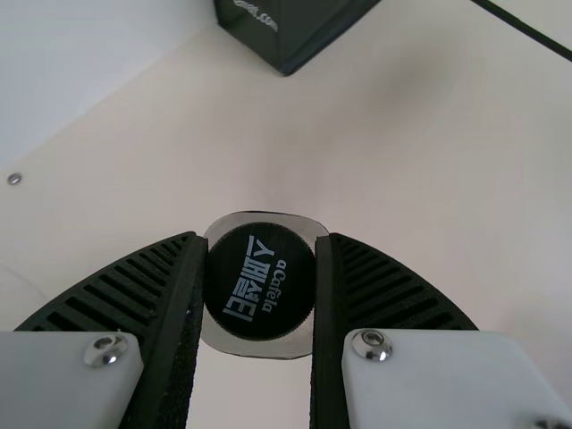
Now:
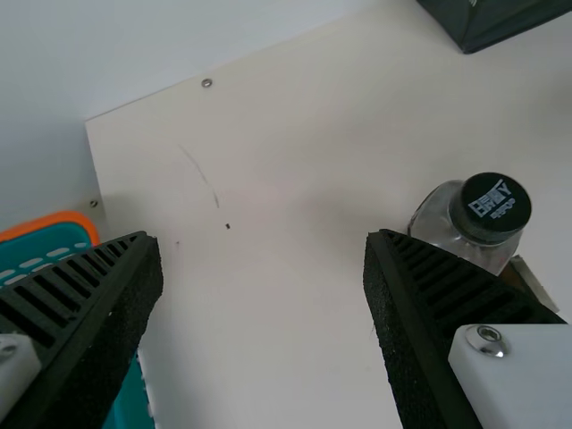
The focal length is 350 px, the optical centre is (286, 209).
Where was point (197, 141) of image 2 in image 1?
[22, 255]
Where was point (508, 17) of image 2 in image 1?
[311, 34]
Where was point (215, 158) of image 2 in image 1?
[51, 268]
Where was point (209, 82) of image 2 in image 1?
[18, 178]
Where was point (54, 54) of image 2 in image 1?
out of view
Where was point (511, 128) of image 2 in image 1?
[346, 142]
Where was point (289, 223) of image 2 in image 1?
hidden
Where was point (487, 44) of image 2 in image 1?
[303, 62]
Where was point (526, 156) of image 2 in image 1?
[366, 167]
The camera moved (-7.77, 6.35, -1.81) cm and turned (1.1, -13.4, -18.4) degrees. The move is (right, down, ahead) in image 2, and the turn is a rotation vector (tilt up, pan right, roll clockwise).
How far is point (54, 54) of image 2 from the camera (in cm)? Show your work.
Match in image 1: out of view, so can't triangulate
Depth ~ 37.2 cm
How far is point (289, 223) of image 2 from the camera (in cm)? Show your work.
Match in image 1: hidden, so can't triangulate
Depth ~ 38.0 cm
